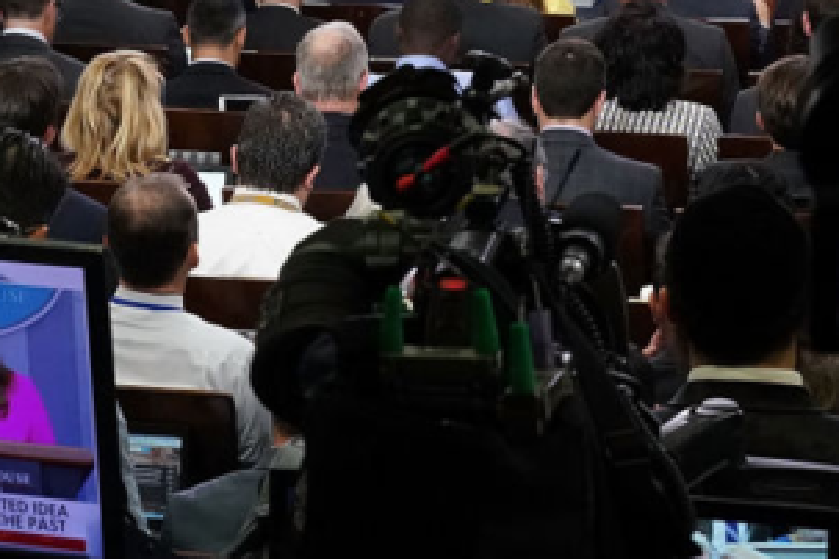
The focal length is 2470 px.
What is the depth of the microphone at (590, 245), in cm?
248.4
